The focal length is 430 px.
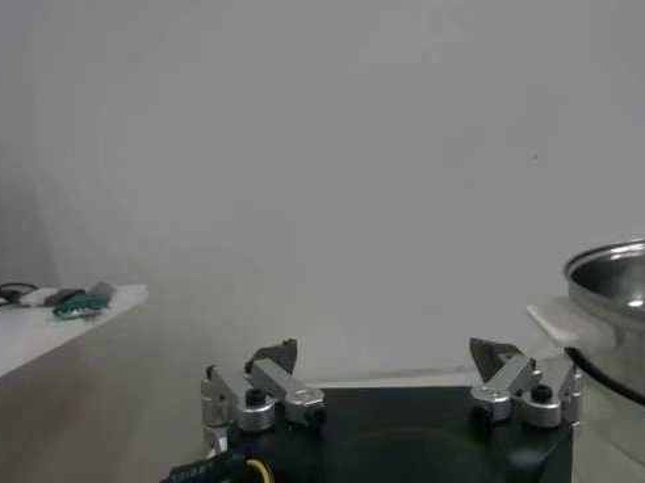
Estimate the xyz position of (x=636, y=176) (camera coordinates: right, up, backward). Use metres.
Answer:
(0.452, 0.094, -0.577)

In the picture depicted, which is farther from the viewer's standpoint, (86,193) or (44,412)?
(44,412)

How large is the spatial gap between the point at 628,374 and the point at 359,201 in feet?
1.423

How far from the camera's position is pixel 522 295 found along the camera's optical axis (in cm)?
64.1

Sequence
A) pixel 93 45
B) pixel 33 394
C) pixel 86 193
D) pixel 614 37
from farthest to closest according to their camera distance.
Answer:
pixel 33 394, pixel 86 193, pixel 93 45, pixel 614 37

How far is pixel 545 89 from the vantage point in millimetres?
583

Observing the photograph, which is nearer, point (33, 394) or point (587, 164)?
point (587, 164)

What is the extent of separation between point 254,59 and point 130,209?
319 millimetres

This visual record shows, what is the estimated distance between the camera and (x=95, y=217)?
0.761 m

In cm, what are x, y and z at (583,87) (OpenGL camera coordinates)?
(36.8, 21.7, -57.2)

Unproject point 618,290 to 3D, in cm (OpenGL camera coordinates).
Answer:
(32.7, -5.4, -44.5)

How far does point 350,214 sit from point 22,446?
0.775 meters

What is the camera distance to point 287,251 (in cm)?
70.4

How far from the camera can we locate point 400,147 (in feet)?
2.095

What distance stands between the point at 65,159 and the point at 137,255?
0.642 ft

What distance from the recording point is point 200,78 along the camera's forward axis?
2.238ft

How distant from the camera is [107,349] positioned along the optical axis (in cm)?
80.1

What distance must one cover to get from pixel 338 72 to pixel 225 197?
0.858 ft

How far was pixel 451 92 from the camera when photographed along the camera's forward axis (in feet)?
2.002

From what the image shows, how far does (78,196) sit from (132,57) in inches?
9.73

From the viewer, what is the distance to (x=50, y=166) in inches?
29.96

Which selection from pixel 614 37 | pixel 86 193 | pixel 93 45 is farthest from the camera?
pixel 86 193
